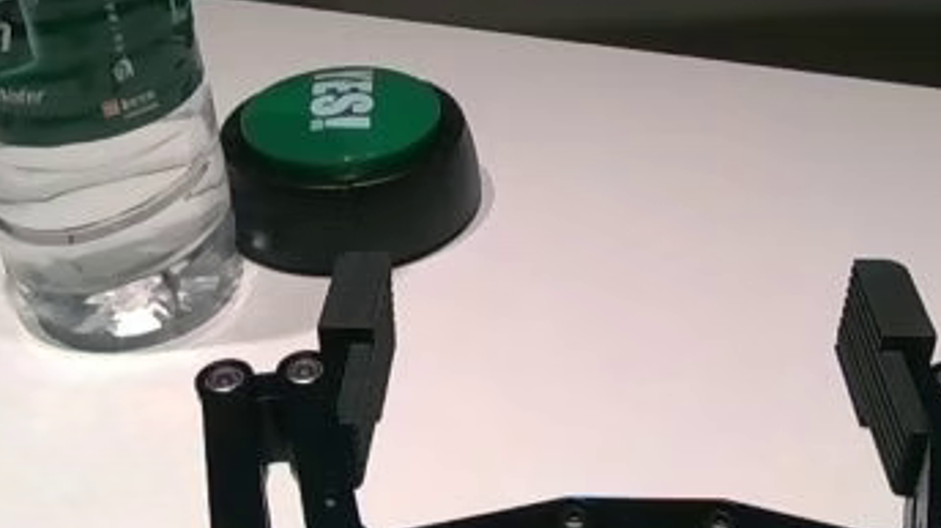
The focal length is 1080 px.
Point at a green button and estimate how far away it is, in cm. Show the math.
Position in the image: (343, 127)
Edge pixels: (243, 132), (439, 117)
Size in the image = sqrt((439 - 243)^2 + (132 - 117)^2) = 197 px
True size: about 6.2 cm
Depth = focal length * true size / size in the image = 1080 * 6.2 / 197 = 34.0 cm
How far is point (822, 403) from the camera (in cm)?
28.6
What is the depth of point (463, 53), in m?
0.471
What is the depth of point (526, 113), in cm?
42.4
